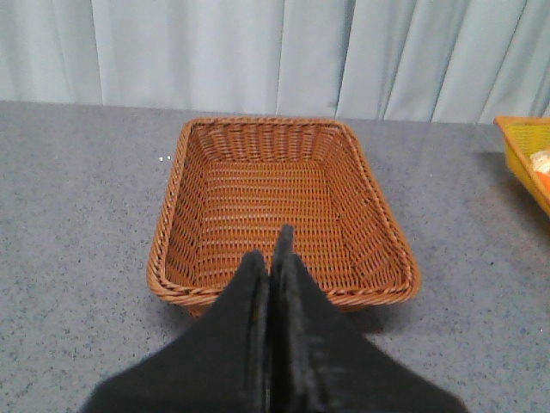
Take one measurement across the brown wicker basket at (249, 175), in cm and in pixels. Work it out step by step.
Physical size ≈ 24.4 cm
Edges: (159, 218), (390, 210)
Size in the image = √((390 − 159)² + (218 − 210)²) = 231 px
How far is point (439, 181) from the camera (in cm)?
64.4
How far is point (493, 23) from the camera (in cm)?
72.0
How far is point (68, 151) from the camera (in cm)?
63.8
